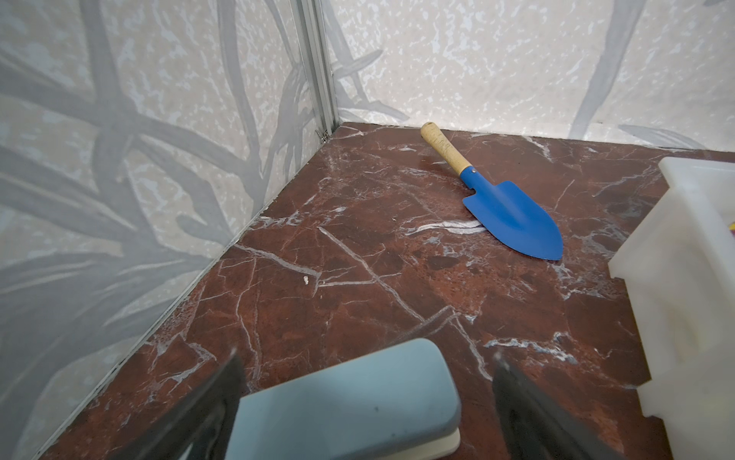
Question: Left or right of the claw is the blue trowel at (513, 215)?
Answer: Right.

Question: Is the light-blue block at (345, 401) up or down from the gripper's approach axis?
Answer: Down.

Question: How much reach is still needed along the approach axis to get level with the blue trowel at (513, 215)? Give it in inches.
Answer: Around 6.5 inches.

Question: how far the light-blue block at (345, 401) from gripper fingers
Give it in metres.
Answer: Around 0.025 metres.

